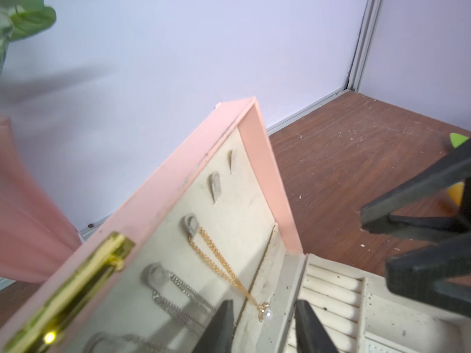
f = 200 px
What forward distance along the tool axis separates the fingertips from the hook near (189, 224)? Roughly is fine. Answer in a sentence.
The axial distance from the jaws to the hook near (189, 224) is 0.03 m.
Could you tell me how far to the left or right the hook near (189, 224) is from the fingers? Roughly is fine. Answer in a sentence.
Compared with the fingertips, the hook near (189, 224) sits off to the side by 0.04 m to the left.
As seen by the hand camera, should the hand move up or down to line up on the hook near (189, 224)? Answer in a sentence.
Aiming the end effector at the hook near (189, 224) requires, in the camera image, a move up.
